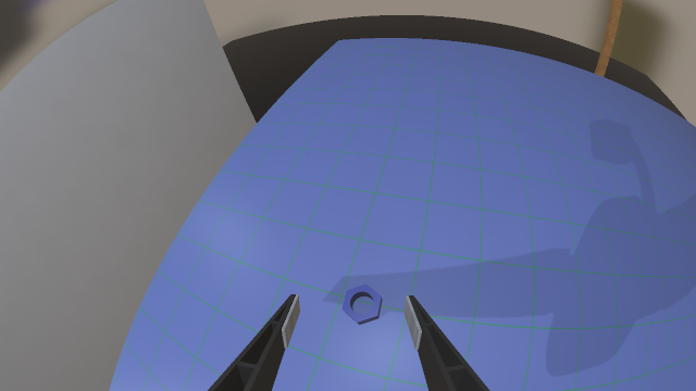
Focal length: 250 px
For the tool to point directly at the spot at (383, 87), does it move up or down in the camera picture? Up.
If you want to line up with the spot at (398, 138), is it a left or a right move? Right.
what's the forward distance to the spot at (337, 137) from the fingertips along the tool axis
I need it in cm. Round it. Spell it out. Twelve centimetres.
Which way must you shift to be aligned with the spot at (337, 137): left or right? Left.
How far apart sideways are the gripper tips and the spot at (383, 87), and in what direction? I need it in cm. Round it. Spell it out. Four centimetres right.
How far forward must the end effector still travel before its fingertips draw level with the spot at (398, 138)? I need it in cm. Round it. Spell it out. Ten centimetres.
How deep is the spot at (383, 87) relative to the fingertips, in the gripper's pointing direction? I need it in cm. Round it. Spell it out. Eighteen centimetres.
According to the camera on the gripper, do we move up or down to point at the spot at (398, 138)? Up.
